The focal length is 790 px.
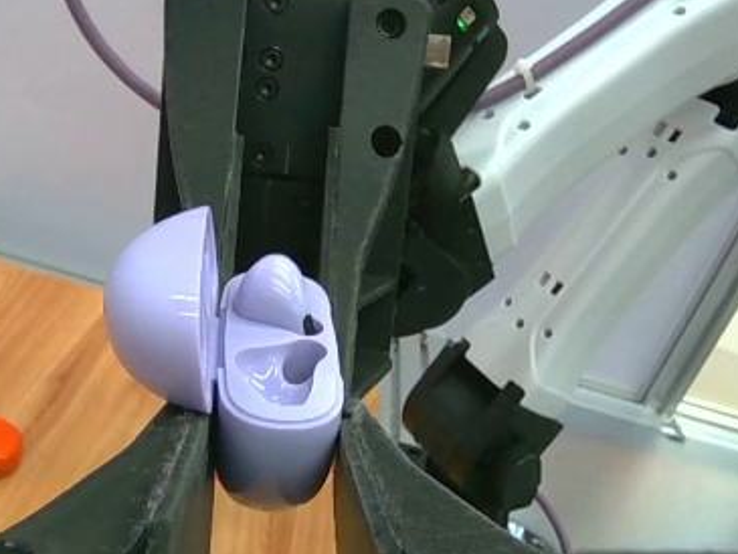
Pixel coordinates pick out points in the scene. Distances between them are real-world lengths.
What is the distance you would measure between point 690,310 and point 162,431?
0.770 m

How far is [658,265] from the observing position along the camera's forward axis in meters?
0.479

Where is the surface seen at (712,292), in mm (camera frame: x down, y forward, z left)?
(16, 790, -324)

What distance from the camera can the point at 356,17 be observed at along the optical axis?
20.7cm

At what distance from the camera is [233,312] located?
139 millimetres

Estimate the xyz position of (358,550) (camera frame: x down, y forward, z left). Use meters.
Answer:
(0.031, 0.089, 0.001)

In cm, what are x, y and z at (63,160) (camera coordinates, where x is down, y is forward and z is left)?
(-11.8, 77.7, 31.0)

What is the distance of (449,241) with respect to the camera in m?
0.350

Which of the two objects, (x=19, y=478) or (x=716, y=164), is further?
(x=19, y=478)

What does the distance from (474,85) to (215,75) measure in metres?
0.158

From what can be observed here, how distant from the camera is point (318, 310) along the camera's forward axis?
0.471ft

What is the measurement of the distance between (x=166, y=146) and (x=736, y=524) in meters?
0.682

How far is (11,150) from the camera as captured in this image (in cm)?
77.2

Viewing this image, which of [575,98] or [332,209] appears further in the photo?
[575,98]

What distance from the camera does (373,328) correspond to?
0.216 meters

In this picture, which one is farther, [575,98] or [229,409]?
[575,98]

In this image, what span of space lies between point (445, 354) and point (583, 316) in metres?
0.087

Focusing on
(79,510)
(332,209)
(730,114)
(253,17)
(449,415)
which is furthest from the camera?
(449,415)

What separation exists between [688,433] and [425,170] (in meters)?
0.616

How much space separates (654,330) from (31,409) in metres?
0.593

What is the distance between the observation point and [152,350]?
11.7 centimetres

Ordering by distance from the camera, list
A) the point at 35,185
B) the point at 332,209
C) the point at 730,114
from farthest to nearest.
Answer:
the point at 35,185
the point at 730,114
the point at 332,209

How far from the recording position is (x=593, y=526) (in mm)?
649
